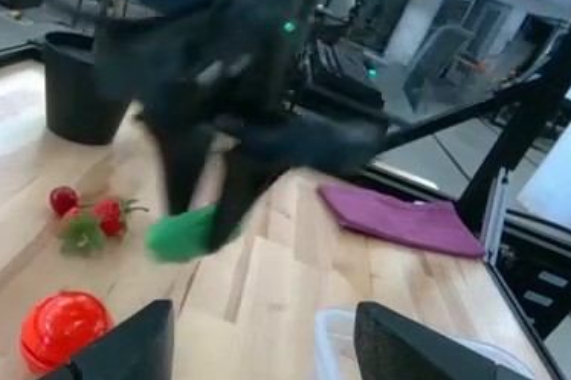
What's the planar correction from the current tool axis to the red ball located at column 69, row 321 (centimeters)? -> Move 10cm left and 9cm down.
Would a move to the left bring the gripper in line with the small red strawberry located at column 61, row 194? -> Yes
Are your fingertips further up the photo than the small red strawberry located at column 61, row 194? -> No.
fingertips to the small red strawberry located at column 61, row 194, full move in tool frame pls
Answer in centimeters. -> It's 15cm left, 6cm down and 32cm forward.
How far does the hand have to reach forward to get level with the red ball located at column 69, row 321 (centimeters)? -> Around 15cm to go.
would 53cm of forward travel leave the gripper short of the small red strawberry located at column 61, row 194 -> No
